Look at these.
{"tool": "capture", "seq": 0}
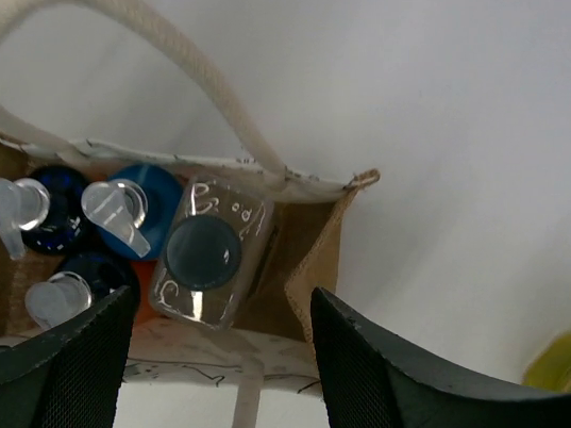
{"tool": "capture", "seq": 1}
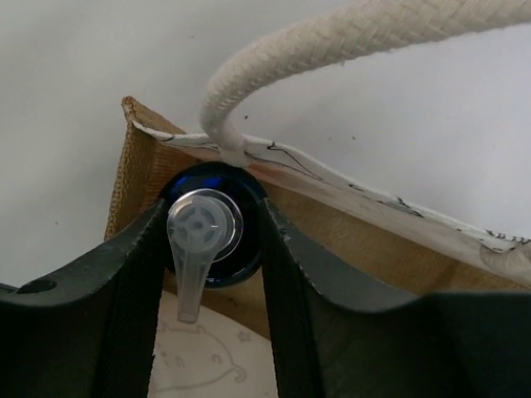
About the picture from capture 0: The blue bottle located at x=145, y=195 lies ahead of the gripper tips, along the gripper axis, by 3.1 inches.
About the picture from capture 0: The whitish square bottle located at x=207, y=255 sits 1.5 inches from the gripper's fingertips.
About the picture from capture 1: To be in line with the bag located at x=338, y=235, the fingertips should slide 3.4 inches to the right.
